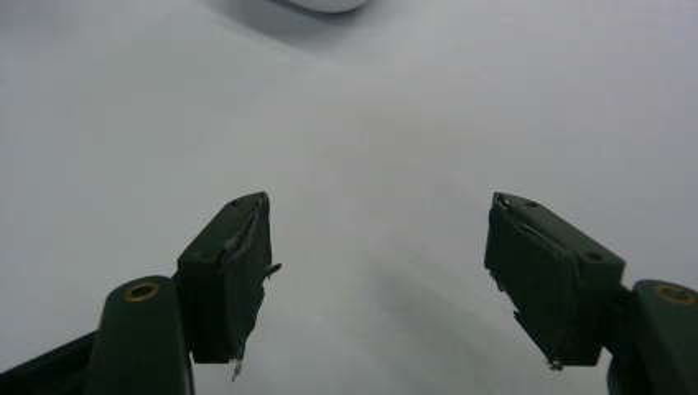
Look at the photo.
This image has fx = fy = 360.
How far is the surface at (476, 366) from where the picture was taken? about 5.1 inches
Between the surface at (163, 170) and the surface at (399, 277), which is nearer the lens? the surface at (399, 277)
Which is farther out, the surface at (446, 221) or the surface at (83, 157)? the surface at (83, 157)
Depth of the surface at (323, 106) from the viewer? about 8.0 inches
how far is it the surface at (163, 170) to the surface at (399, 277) about 5.2 inches
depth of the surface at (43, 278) about 6.2 inches
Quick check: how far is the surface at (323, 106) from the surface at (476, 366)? about 5.8 inches
